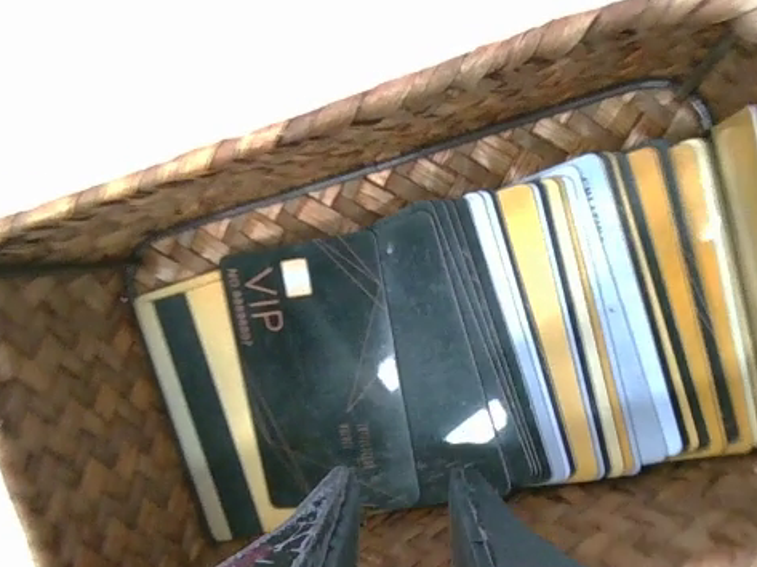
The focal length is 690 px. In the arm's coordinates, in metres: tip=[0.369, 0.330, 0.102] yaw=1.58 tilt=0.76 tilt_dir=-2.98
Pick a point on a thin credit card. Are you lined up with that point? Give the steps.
Thin credit card: pixel (450, 412)
Where the gripper would land if lowered straight down: (439, 427)
Offset right in the image ≈ 0.003 m
Offset up in the image ≈ 0.005 m
Image right, in the arm's axes = (cos(yaw), sin(yaw)) = (cos(1.58), sin(1.58)) = (-0.009, 1.000)
Image up, in the arm's axes = (-sin(yaw), cos(yaw)) = (-1.000, -0.009)
Move = offset right × image right + offset up × image up = 0.003 × (-0.009, 1.000) + 0.005 × (-1.000, -0.009) = (-0.005, 0.003) m
New position = tip + move = (0.369, 0.330) + (-0.005, 0.003) = (0.364, 0.333) m
Length of the move = √((-0.005)² + 0.003²) = 0.006 m
Lined up (within 0.02 m)? 0.006 < 0.02, so yes
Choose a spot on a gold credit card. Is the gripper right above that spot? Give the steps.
Gold credit card: pixel (520, 210)
Where the gripper would land if lowered straight down: (439, 427)
Offset right in the image ≈ 0.023 m
Offset up in the image ≈ 0.063 m
Image right, in the arm's axes = (cos(yaw), sin(yaw)) = (cos(1.58), sin(1.58)) = (-0.009, 1.000)
Image up, in the arm's axes = (-sin(yaw), cos(yaw)) = (-1.000, -0.009)
Move = offset right × image right + offset up × image up = 0.023 × (-0.009, 1.000) + 0.063 × (-1.000, -0.009) = (-0.063, 0.022) m
New position = tip + move = (0.369, 0.330) + (-0.063, 0.022) = (0.306, 0.352) m
Length of the move = √((-0.063)² + 0.022²) = 0.067 m
Lined up (within 0.02 m)? 0.067 ≥ 0.02, so no
